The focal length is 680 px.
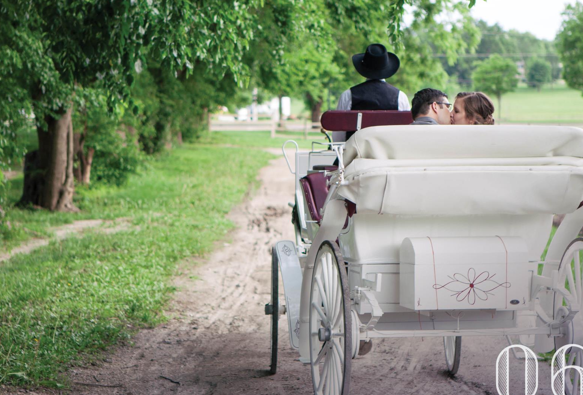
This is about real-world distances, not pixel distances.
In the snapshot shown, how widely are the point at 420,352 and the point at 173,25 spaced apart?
3573mm

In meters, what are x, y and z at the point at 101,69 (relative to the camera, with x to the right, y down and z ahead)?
(-1.74, -1.17, 6.26)

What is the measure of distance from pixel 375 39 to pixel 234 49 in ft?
33.9

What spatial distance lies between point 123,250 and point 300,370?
16.7ft

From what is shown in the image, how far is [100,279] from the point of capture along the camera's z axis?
316 inches

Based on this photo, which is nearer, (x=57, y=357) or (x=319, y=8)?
(x=57, y=357)

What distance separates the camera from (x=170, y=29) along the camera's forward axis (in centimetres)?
596

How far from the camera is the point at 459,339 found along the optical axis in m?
4.85

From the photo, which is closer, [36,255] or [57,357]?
[57,357]

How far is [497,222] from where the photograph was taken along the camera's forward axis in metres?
4.11

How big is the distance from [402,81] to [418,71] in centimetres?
685

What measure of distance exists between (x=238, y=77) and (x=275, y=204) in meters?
8.59

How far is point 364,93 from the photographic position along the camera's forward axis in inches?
236

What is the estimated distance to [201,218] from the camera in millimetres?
13350

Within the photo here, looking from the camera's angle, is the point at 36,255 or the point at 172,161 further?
the point at 172,161

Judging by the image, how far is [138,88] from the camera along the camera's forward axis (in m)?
17.2

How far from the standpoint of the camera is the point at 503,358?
18.1ft

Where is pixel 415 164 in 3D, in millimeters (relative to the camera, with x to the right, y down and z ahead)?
(696, -185, 3807)

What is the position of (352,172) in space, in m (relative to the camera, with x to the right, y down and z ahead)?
(0.34, -0.14, 3.81)

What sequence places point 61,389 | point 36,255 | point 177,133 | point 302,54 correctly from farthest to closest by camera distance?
point 177,133 → point 302,54 → point 36,255 → point 61,389

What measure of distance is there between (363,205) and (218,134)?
146ft

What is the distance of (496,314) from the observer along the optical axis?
13.7 ft

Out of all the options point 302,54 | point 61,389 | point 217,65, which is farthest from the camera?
point 302,54
